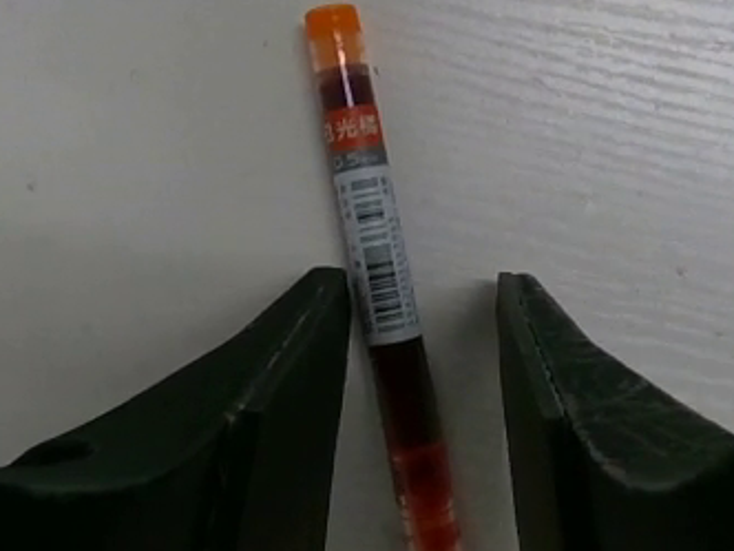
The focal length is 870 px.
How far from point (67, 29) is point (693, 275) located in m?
0.120

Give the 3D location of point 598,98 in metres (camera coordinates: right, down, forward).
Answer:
(0.041, -0.032, 0.149)

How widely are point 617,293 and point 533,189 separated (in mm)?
24

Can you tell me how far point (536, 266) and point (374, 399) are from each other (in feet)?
0.121

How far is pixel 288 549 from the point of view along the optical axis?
9.6 centimetres

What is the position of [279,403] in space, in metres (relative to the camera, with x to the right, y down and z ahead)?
(-0.009, 0.013, 0.095)

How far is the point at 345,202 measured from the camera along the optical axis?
152 millimetres

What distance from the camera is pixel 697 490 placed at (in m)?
0.039

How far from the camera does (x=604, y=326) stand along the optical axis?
0.497 feet

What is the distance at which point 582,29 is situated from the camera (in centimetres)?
14.9

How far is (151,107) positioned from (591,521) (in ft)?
0.424

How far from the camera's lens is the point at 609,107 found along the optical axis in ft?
0.490

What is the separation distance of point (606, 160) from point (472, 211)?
2.6cm

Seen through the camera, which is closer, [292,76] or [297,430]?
[297,430]

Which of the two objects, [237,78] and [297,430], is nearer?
[297,430]

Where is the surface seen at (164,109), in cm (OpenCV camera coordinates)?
(-3.6, -3.0, 15.6)

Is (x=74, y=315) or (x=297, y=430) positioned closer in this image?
(x=297, y=430)

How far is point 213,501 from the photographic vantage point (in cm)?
6.8

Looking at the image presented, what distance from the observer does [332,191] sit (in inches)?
6.09

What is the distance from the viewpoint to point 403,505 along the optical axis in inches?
6.08

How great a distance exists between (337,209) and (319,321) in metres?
0.038
